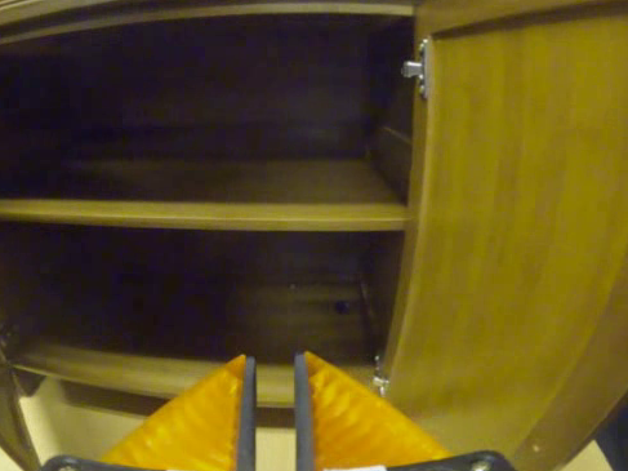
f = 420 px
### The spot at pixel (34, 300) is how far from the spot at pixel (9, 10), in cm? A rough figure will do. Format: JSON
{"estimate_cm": 49}

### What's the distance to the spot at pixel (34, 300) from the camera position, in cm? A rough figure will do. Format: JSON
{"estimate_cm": 55}

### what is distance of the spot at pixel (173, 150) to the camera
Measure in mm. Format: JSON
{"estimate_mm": 683}

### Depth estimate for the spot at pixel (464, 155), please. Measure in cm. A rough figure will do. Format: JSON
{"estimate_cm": 27}

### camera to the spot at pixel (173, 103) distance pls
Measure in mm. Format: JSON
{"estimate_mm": 657}

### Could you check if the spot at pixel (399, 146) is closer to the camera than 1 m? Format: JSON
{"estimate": true}

